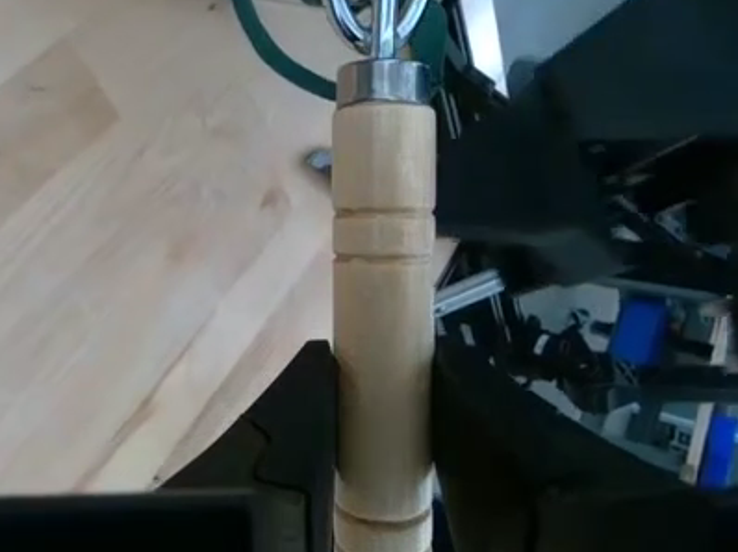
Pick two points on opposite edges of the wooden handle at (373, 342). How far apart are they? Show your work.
True size ~ 1.5 cm
Edges: (334, 342), (432, 342)
Size in the image = 432 - 334 = 98 px
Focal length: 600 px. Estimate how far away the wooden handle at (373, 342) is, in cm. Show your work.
Distance = focal length * true size / size in the image = 600 * 1.5 / 98 = 9.2 cm
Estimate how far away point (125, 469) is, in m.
0.361
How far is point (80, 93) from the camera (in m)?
0.300
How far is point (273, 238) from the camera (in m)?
0.436
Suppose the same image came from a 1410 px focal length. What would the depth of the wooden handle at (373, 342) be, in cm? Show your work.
Distance = focal length * true size / size in the image = 1410 * 1.5 / 98 = 21.6 cm
